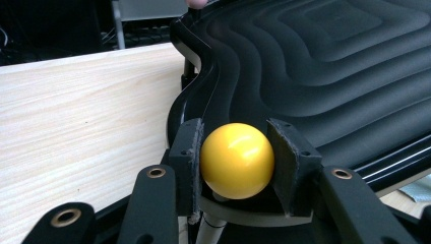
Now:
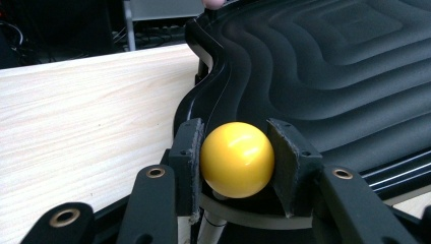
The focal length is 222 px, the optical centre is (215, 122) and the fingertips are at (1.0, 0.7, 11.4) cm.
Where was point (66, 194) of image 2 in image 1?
[53, 190]
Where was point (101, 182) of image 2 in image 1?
[87, 178]
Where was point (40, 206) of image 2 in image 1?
[26, 203]
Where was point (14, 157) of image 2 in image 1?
out of view
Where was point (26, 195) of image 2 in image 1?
[12, 192]
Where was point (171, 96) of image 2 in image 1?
[158, 93]
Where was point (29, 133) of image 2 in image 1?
[15, 131]
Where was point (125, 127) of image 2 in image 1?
[112, 124]
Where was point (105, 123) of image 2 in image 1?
[92, 120]
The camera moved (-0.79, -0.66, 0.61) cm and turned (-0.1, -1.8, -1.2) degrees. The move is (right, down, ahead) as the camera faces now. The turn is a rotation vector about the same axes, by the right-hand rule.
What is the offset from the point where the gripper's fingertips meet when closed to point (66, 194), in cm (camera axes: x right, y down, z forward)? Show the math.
In image 1: (53, 190)
Lens distortion: small
Without the rotation = (53, 190) rotated by (0.1, 1.8, 1.2) degrees = (62, 185)
Disparity in y = 185 - 194 = -9 px, too small to triangulate
Depth by eye ≈ 20.4 cm
Right of the camera ≈ -13.9 cm
Down from the camera ≈ 6.8 cm
From the fingertips = (right, down, depth) - fingertips = (-13.9, 6.8, 20.4) - (1.0, 0.7, 11.4) = (-14.9, 6.1, 9.0) cm
Between the fingers? no
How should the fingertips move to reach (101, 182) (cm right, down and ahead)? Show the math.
In image 1: (87, 178)
Lens distortion: small
Without the rotation = (87, 178) rotated by (0.1, 1.8, 1.2) degrees = (95, 174)
Disparity in y = 174 - 182 = -8 px, too small to triangulate
Depth by eye ≈ 21.6 cm
Right of the camera ≈ -11.3 cm
Down from the camera ≈ 5.9 cm
From the fingertips = (right, down, depth) - fingertips = (-11.3, 5.9, 21.6) - (1.0, 0.7, 11.4) = (-12.3, 5.2, 10.2) cm
Between the fingers? no
